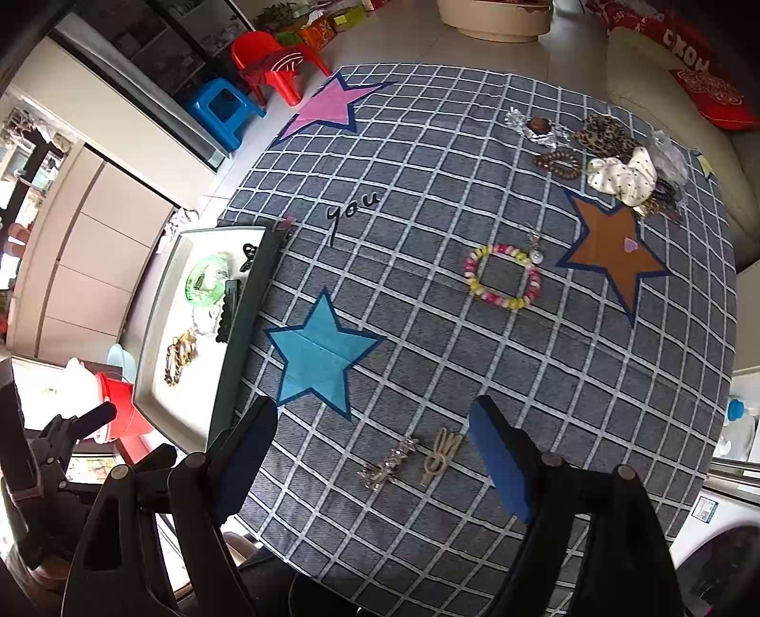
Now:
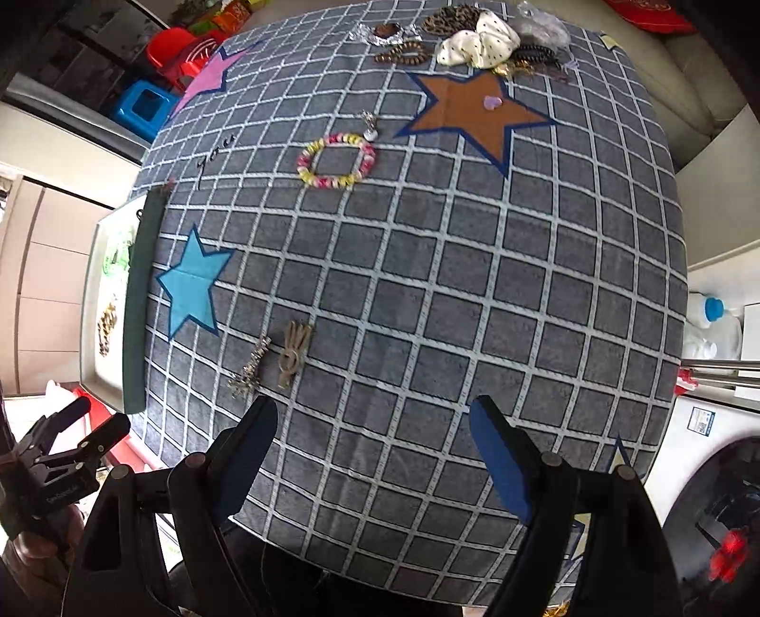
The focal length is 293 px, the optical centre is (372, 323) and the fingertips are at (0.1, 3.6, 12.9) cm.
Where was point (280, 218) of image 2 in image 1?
[442, 321]
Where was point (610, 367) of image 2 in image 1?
[661, 482]
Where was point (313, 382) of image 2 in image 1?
[454, 484]
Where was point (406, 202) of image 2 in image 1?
[562, 340]
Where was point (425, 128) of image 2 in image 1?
[580, 262]
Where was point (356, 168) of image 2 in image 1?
[522, 290]
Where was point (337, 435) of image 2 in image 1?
[462, 526]
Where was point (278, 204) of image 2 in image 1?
[440, 305]
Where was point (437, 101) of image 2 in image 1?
[589, 233]
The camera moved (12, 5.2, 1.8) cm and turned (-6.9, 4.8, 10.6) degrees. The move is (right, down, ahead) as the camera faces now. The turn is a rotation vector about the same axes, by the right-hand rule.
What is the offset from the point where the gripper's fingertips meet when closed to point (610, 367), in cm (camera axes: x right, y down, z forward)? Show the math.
Match in image 1: (661, 482)
Lens distortion: too large to triangulate
Depth ≈ 16.7 cm
Right of the camera ≈ 18.2 cm
Down from the camera ≈ 3.3 cm
From the fingertips = (right, down, depth) - fingertips = (18.2, 3.3, 16.7) - (0.1, 3.6, 12.9) = (18.1, -0.3, 3.8) cm
Between the fingers? no
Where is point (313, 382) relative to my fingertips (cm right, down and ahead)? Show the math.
Match in image 1: (454, 484)
Lens distortion: too large to triangulate
Depth ≈ 22.4 cm
Right of the camera = (x - centre x) · depth / focal length = (313 - 372) · 22.4 / 293 = -4.5 cm
Down from the camera = (y - centre y) · depth / focal length = (382 - 323) · 22.4 / 293 = 4.5 cm
From the fingertips = (right, down, depth) - fingertips = (-4.5, 4.5, 22.4) - (0.1, 3.6, 12.9) = (-4.6, 0.9, 9.5) cm
Between the fingers? no
